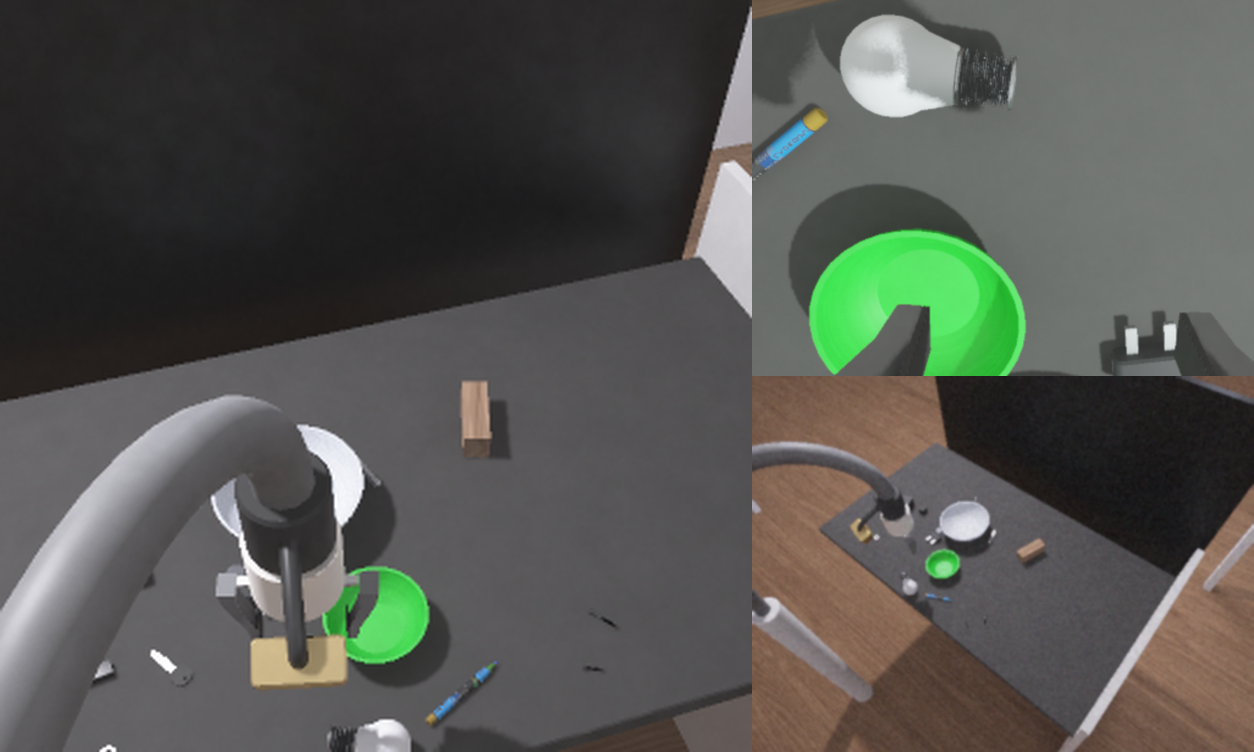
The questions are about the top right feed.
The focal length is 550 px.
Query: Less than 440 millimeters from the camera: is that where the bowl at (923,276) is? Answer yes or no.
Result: yes
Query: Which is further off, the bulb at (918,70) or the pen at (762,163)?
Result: pen
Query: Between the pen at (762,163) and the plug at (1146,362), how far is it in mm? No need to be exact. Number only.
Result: 229
